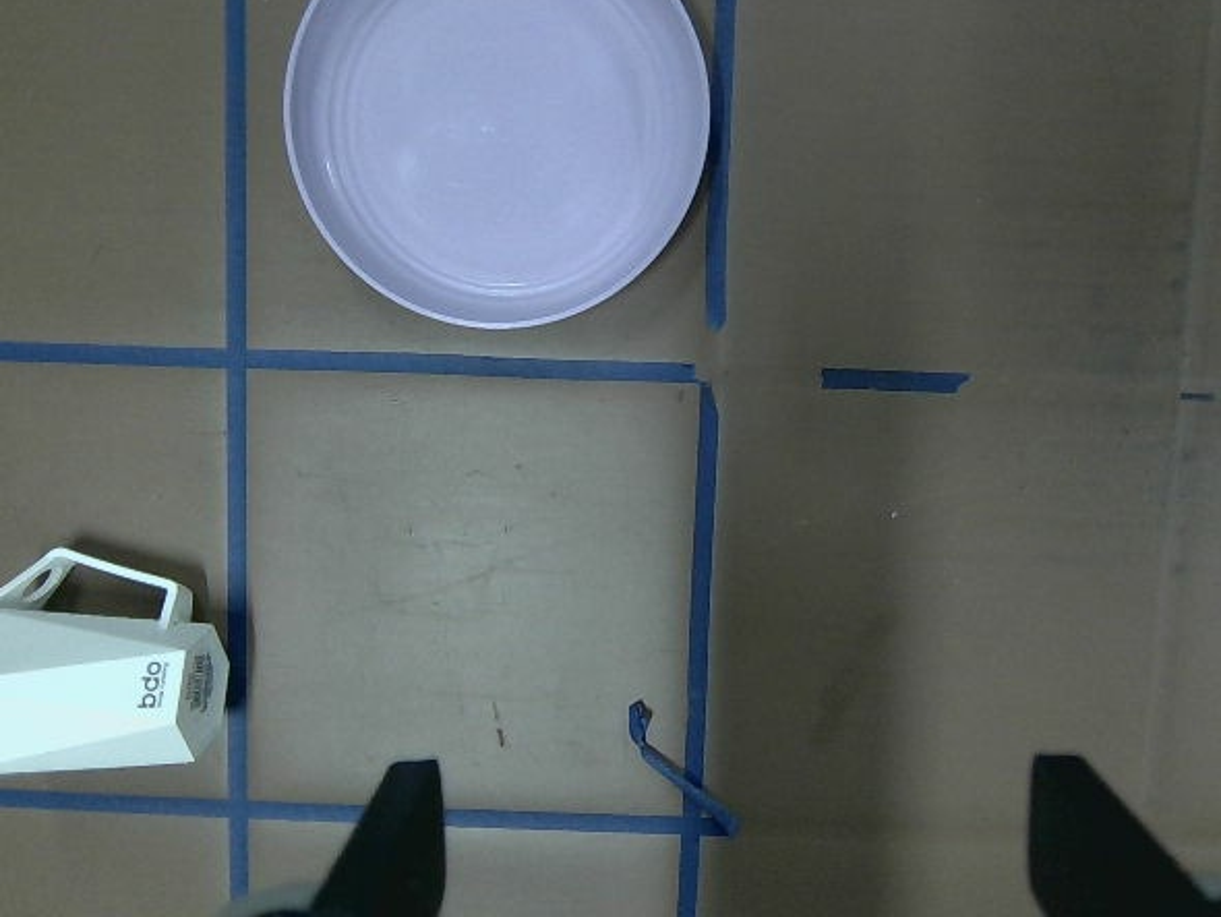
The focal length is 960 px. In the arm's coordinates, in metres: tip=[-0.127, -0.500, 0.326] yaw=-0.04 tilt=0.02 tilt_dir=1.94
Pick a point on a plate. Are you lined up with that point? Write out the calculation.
Plate: pixel (499, 79)
Where the gripper would land: (696, 477)
Offset right in the picture ~ -0.096 m
Offset up in the picture ~ 0.197 m
Picture right, in the arm's axes = (cos(yaw), sin(yaw)) = (cos(-0.04), sin(-0.04)) = (0.999, -0.040)
Picture up, in the arm's axes = (-sin(yaw), cos(yaw)) = (0.040, 0.999)
Move = offset right * picture right + offset up * picture up = -0.096 * (0.999, -0.040) + 0.197 * (0.040, 0.999) = (-0.088, 0.201) m
Goal = tip + move = (-0.127, -0.500) + (-0.088, 0.201) = (-0.215, -0.299) m
Distance to move = sqrt((-0.088)**2 + 0.201**2) = 0.219 m
Lined up (within 0.02 m)? 0.219 >= 0.02, so no
